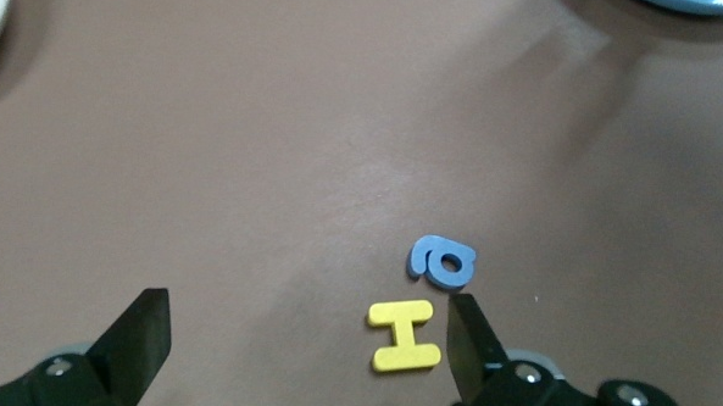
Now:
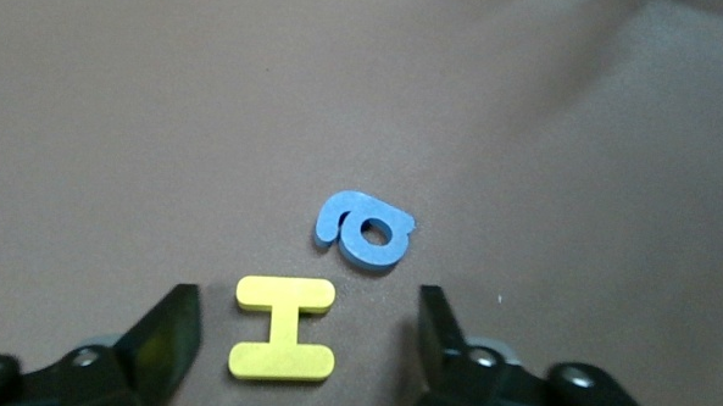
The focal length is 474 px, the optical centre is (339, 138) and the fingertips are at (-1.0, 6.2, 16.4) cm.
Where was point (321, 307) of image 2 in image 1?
[425, 319]
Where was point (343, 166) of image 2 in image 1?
[418, 215]
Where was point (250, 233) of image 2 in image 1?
[365, 271]
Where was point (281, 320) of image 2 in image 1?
[402, 330]
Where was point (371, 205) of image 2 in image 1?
[444, 244]
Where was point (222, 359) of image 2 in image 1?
[365, 360]
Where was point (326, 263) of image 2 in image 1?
[419, 287]
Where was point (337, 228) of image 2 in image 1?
[425, 263]
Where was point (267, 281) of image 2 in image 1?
[388, 305]
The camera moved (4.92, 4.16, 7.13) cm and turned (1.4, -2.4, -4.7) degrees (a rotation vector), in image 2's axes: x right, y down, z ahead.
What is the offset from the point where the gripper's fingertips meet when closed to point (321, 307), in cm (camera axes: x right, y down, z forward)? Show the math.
In image 1: (425, 319)
Lens distortion: small
With the camera's turn undone = (425, 319) rotated by (-1.4, 2.4, 4.7) degrees = (431, 341)
Shift in x = 431 - 321 = 110 px
Pixels from centre = 431 - 339 = 92 px
Depth = (focal length * move right - pixels from centre * move ahead) / shift = (474 * 4.92 - 92 * 7.13) / 110 = (2332.08 - 655.96) / 110 = 1676.12 / 110 = 15.2 cm
Right of the camera = (x - centre x) * depth / focal length = (321 - 339) * 15.2 / 474 = -0.6 cm
Down from the camera = (y - centre y) * depth / focal length = (307 - 138) * 15.2 / 474 = 5.4 cm
Offset = (right, down, depth) - fingertips = (-0.6, 5.4, 15.2) - (-1.0, 6.2, 16.4) = (0.4, -0.8, -1.2) cm
If I closed now, would that point be between the fingertips? yes
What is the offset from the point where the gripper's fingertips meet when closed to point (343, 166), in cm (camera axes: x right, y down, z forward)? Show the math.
In image 1: (418, 215)
Lens distortion: small
With the camera's turn undone = (418, 215) rotated by (-1.4, 2.4, 4.7) degrees = (432, 235)
Shift in x = 432 - 343 = 89 px
Pixels from centre = 432 - 339 = 93 px
Depth = (focal length * move right - pixels from centre * move ahead) / shift = (474 * 4.92 - 93 * 7.13) / 89 = (2332.08 - 663.09) / 89 = 1668.99 / 89 = 18.8 cm
Right of the camera = (x - centre x) * depth / focal length = (343 - 339) * 18.8 / 474 = 0.2 cm
Down from the camera = (y - centre y) * depth / focal length = (166 - 138) * 18.8 / 474 = 1.1 cm
Offset = (right, down, depth) - fingertips = (0.2, 1.1, 18.8) - (-1.0, 6.2, 16.4) = (1.2, -5.1, 2.4) cm
If I closed now, would that point be between the fingertips? no
